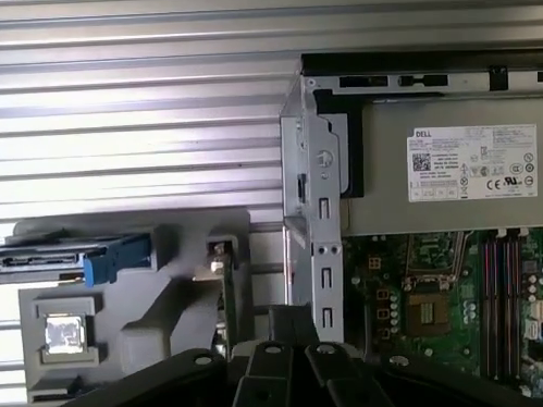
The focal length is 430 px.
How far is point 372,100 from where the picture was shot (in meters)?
0.245

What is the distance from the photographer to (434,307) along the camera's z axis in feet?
1.319

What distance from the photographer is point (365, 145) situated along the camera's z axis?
0.248 m

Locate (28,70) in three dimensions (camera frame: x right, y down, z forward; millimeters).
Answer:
(-224, -123, 387)

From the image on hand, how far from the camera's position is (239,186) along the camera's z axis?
0.402 metres

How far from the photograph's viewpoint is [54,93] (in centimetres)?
38.9

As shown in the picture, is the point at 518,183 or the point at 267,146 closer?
the point at 518,183

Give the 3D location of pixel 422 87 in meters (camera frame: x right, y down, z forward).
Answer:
(0.083, -0.064, 0.238)

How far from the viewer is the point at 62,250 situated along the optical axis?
27.0 centimetres

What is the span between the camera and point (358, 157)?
0.774 feet

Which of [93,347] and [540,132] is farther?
[93,347]

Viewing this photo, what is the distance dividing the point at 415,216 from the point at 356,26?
22.5cm

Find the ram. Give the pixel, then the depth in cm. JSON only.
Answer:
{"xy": [227, 306], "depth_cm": 33.0}

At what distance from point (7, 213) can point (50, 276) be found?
0.631ft

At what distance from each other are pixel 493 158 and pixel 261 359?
0.205 meters

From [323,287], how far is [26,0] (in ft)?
1.223

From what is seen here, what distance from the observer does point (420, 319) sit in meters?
0.402
